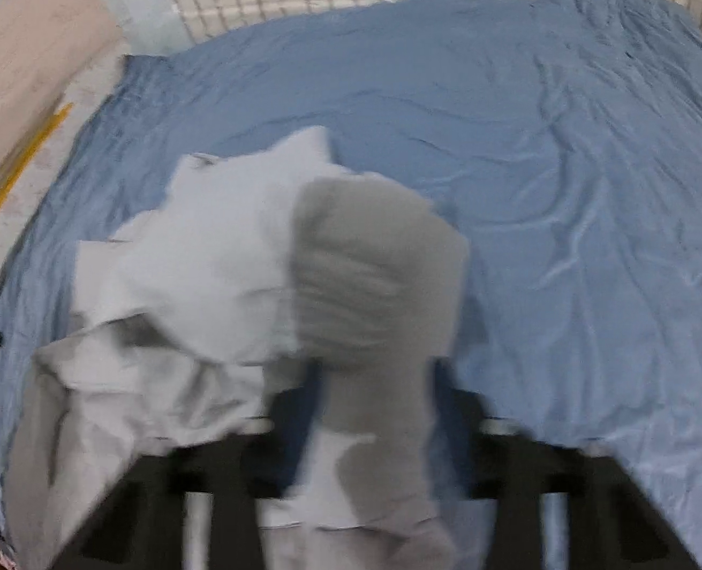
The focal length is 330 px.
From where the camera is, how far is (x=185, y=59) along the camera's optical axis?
827 millimetres

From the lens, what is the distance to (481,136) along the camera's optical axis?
342 millimetres

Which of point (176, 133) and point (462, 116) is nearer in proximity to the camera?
point (462, 116)

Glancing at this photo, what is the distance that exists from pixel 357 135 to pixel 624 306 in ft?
1.189

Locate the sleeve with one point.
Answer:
[374,280]

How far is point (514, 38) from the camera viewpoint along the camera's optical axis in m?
0.455

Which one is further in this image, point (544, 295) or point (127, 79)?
point (127, 79)

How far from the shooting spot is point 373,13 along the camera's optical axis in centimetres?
63.6

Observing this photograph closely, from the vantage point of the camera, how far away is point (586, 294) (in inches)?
9.45

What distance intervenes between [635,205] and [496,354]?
232 mm

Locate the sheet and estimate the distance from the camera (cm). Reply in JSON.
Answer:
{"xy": [614, 226], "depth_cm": 25.0}

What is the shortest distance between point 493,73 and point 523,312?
39.4 cm

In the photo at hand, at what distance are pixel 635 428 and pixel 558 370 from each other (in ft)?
0.309

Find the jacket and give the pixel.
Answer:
(202, 259)

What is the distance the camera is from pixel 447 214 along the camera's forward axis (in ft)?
1.009

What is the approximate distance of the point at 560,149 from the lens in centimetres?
30.4

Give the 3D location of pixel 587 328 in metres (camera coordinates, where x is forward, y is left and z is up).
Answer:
(0.229, -0.200, -0.038)

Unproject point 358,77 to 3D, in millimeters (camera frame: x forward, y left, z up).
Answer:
(474, -7, 344)

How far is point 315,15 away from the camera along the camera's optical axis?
72.6cm

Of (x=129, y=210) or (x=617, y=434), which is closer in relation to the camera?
(x=617, y=434)
